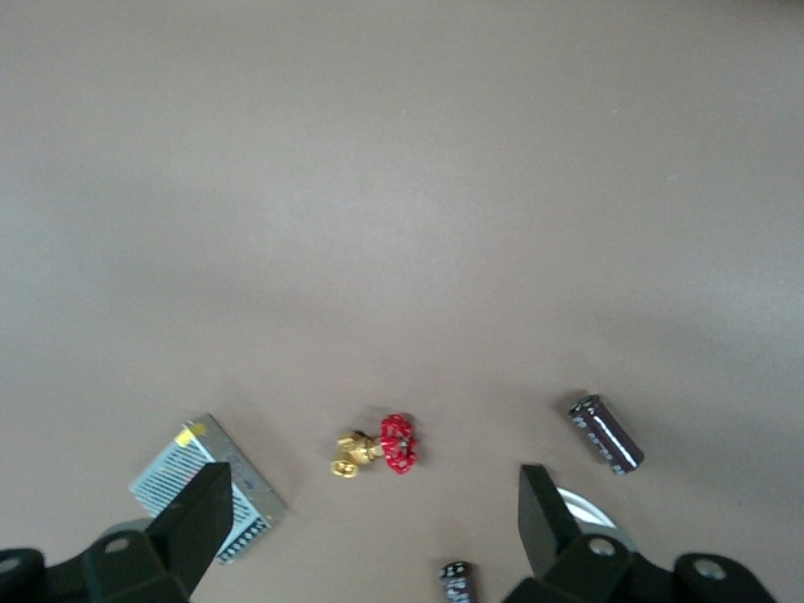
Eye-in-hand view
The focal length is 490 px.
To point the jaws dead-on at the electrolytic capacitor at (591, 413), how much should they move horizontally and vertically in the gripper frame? right: 16.0 centimetres, down: 4.4 centimetres
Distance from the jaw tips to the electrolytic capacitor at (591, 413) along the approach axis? about 22.6 centimetres
